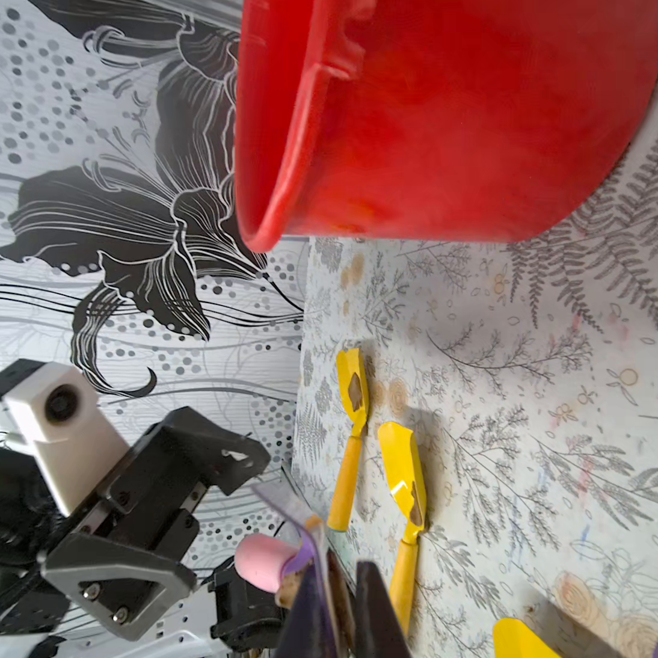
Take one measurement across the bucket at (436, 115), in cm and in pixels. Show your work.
Physical size ≈ 24.3 cm
Opposite edges: (235, 122), (640, 122)
Apparent size = 640 - 235 = 405 px
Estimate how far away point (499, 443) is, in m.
0.29
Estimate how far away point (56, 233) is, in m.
0.63
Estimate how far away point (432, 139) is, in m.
0.17
